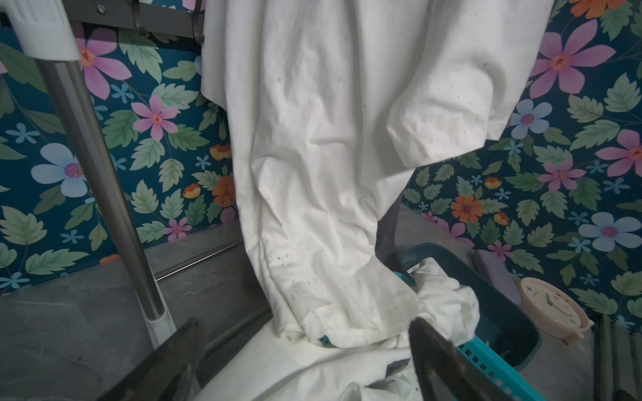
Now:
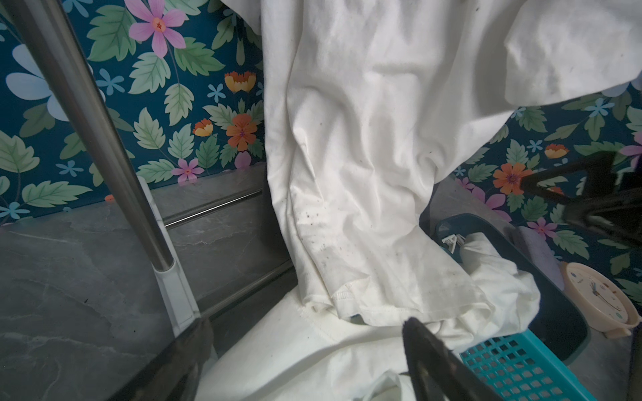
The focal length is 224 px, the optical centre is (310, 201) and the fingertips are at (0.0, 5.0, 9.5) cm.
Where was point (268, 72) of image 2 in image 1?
[235, 147]
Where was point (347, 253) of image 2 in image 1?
[314, 287]
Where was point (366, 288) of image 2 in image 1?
[331, 314]
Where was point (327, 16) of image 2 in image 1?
[275, 110]
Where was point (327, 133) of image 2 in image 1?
[287, 187]
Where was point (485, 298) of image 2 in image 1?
[427, 309]
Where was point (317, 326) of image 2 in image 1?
[291, 351]
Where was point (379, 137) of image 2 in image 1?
[327, 187]
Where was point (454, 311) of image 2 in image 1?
[405, 325]
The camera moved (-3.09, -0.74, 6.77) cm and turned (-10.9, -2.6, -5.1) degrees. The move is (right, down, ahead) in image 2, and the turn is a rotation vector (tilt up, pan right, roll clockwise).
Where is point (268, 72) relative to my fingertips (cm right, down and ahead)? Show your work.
In image 1: (235, 147)
Lens distortion: small, but non-square pixels can throw off triangulation
Estimated depth ≈ 27.1 cm
Right of the camera ≈ -5.0 cm
Down from the camera ≈ -14.7 cm
Offset = (right, down, depth) - fingertips = (-5.0, -14.7, 27.1) - (0.0, 5.0, 9.5) = (-5.0, -19.7, 17.6) cm
Is that point where the fingertips would close? no
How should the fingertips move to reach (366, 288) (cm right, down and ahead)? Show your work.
In image 1: (331, 314)
Lens distortion: small
Without the rotation = (331, 314) rotated by (10.9, 2.6, 5.1) degrees = (332, 267)
Shift in x = 332 - 366 = -34 px
Pixels from centre = 332 - 310 = 22 px
Depth = (focal length × move right - pixels from centre × move ahead) / shift = (224 × (-3.09) - 22 × 6.77) / (-34) = (-692.16 - 148.94) / (-34) = -841.1 / (-34) = 24.7 cm
Right of the camera ≈ 6.2 cm
Down from the camera ≈ 9.0 cm
Offset = (right, down, depth) - fingertips = (6.2, 9.0, 24.7) - (0.0, 5.0, 9.5) = (6.2, 4.0, 15.2) cm
Is that point where the fingertips would close? no
